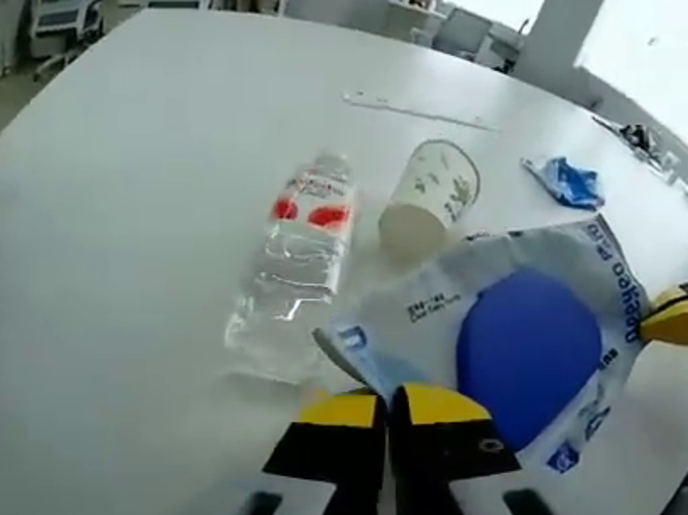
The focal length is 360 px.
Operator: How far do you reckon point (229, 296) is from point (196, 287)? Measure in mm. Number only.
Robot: 21
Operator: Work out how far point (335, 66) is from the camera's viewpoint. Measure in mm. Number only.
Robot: 572
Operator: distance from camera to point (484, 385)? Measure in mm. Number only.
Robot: 121
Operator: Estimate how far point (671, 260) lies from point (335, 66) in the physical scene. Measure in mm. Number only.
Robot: 703
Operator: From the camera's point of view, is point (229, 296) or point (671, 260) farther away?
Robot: point (671, 260)
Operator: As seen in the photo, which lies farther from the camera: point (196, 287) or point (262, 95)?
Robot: point (262, 95)
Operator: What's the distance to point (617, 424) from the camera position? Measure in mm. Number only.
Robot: 192
